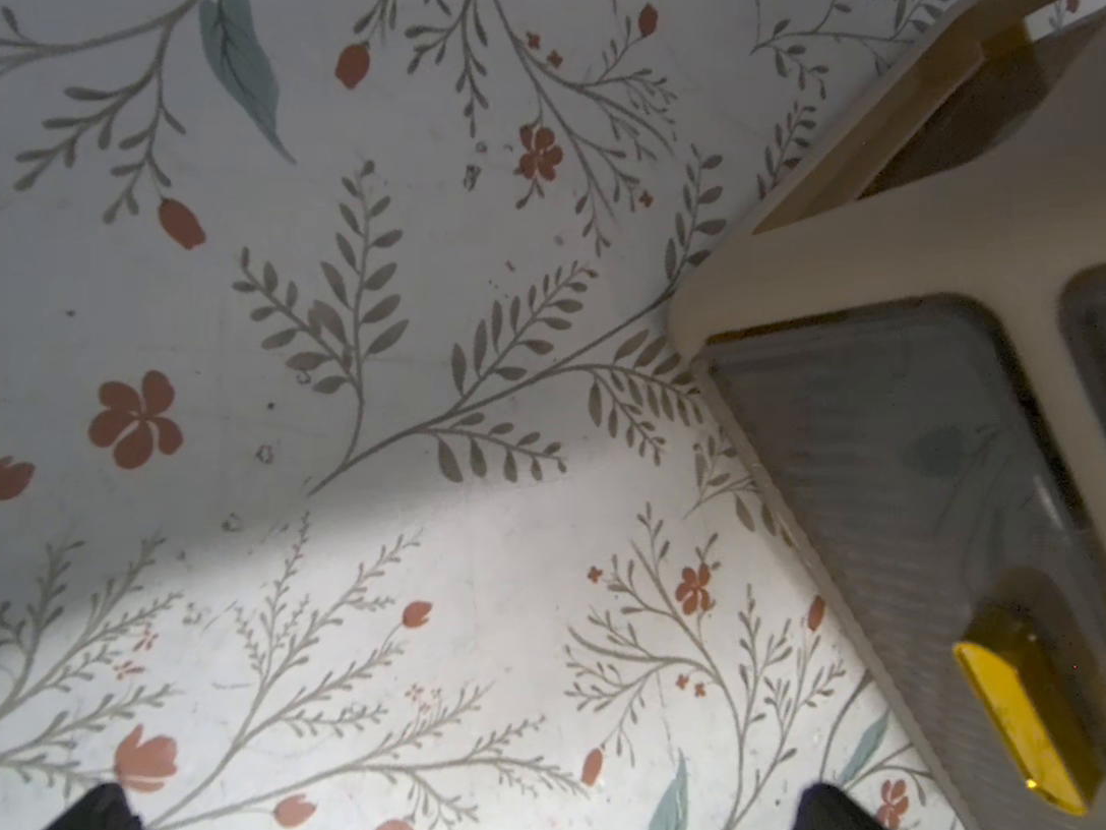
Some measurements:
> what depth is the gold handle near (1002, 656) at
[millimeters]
Approximately 141 millimeters.
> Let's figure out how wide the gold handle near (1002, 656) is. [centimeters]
1.5 centimeters or so.
